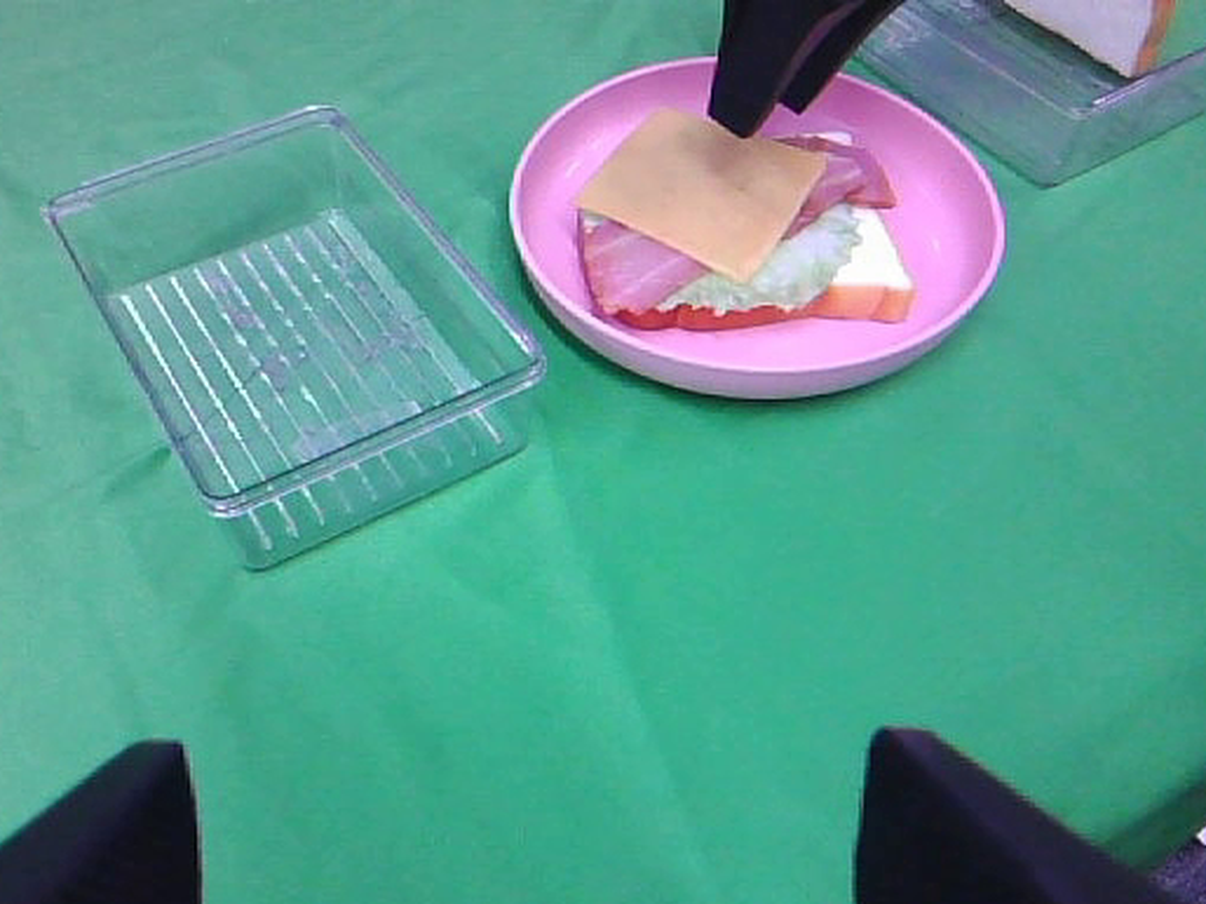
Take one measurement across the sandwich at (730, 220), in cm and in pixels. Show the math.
Real size ≈ 13.4 cm
Edges: (578, 220), (885, 220)
Size in pixels = 885 − 578 = 307 px
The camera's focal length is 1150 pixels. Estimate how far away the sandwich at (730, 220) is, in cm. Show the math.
Distance from the camera = focal length × real size / size in pixels = 1150 × 13.4 / 307 = 50.2 cm
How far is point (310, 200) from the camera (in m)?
0.541
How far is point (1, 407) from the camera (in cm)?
47.9
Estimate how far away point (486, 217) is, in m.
0.545
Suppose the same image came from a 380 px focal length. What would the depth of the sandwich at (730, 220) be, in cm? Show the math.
Distance from the camera = focal length × real size / size in pixels = 380 × 13.4 / 307 = 16.6 cm
